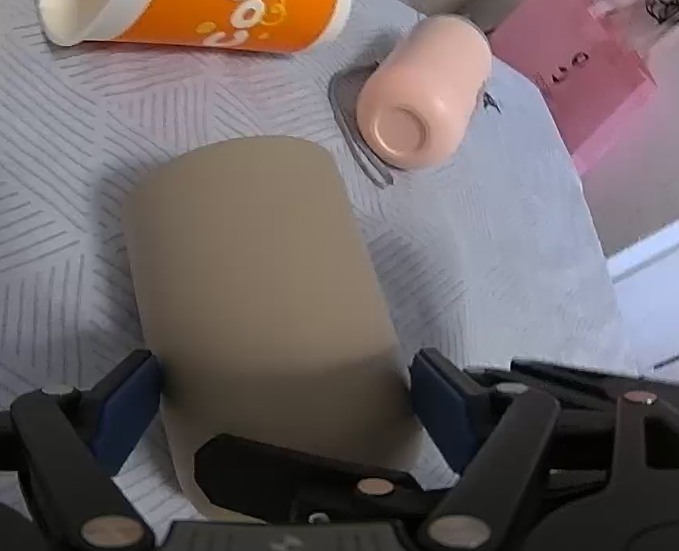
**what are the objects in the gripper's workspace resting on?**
they're on a light grey-blue cloth with a pattern of lines.

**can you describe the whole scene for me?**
a black gripper with dark blue pads is closed around a large beige, rounded object over a light patterned cloth. an orange and white cup and a peachy pink cylinder lie on their sides farther back. a pink bag is partly visible beyond the cloth at the upper right.

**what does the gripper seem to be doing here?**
it seems to be grasping a beige, rounded object between its two jaws.

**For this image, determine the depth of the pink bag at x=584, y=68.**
36.4 inches.

